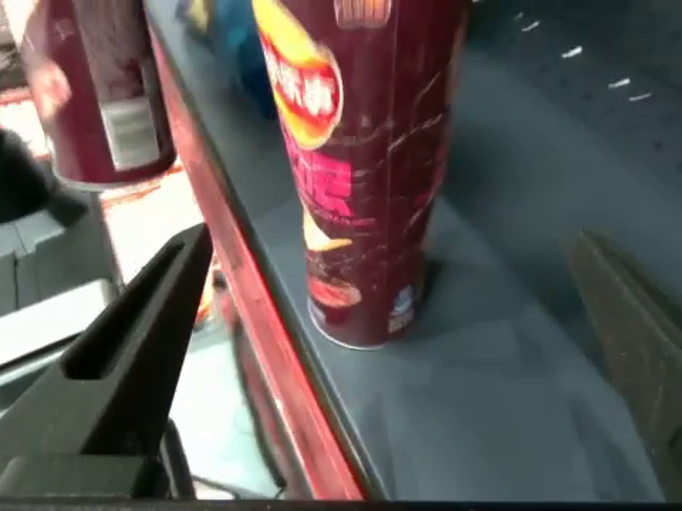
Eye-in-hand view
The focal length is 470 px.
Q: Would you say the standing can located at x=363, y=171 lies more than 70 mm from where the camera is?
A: Yes.
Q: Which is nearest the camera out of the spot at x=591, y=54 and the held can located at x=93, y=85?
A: The held can located at x=93, y=85 is nearer the lens.
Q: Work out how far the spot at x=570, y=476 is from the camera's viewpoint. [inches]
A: About 8.2 in from the camera.
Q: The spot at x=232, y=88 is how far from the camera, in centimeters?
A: The camera is 43.6 cm from the spot at x=232, y=88.
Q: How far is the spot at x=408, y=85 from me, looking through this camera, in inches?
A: About 5.5 in from the camera.
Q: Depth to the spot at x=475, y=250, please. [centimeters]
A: That's 29.8 cm.
